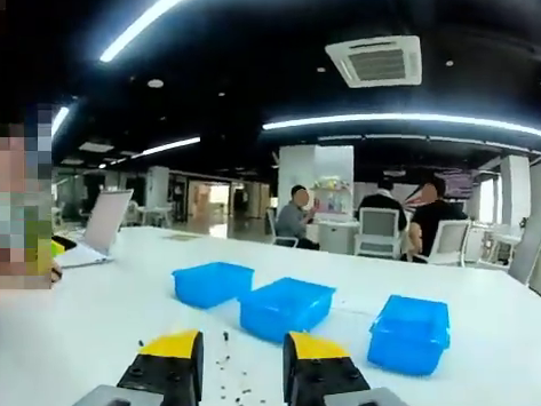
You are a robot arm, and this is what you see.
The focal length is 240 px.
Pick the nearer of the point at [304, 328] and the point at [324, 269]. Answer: the point at [304, 328]
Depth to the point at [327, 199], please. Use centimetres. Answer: 411.5 centimetres
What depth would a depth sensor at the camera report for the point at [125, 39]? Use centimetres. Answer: 165.9 centimetres
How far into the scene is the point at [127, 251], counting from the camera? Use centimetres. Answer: 84.0 centimetres
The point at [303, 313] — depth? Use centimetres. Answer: 33.6 centimetres
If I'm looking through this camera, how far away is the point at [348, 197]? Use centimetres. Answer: 397.3 centimetres
